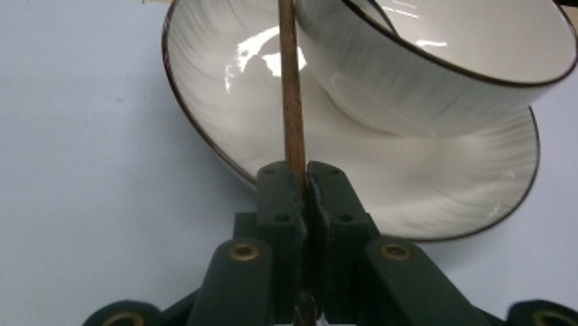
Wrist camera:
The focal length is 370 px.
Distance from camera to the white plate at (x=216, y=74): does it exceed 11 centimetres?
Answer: yes
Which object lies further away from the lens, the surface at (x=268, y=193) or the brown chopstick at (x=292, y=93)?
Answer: the brown chopstick at (x=292, y=93)
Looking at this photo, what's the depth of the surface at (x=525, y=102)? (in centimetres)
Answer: 13.8 centimetres
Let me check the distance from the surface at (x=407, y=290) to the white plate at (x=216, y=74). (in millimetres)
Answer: 146 millimetres
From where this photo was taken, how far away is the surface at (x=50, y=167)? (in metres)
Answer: 0.139 metres
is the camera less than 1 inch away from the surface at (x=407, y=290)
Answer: no
